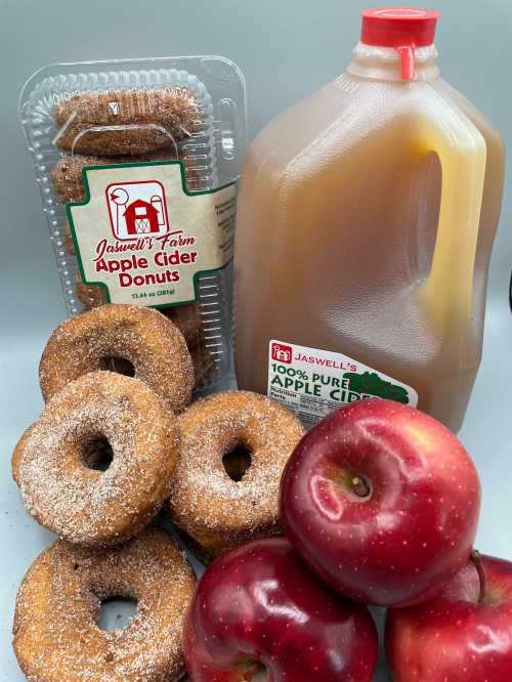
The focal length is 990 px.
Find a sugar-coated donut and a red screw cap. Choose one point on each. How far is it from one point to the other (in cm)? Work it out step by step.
Sugar-coated donut: at (72, 460), depth ≈ 53.8 cm
Red screw cap: at (399, 32), depth ≈ 50.4 cm
Difference across the image ≈ 28.2 cm
Depth difference = 53.8 - 50.4 = 3.4 cm
Total distance = sqrt(difference across the image^2 + depth difference^2) = sqrt(28.2^2 + 3.4^2) = 28.4 cm
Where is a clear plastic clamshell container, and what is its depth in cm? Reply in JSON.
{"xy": [133, 167], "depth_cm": 58.0}
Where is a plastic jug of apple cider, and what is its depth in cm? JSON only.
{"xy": [370, 236], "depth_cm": 54.0}
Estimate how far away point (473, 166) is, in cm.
50.6
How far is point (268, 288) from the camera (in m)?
0.57
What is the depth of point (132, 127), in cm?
57.0
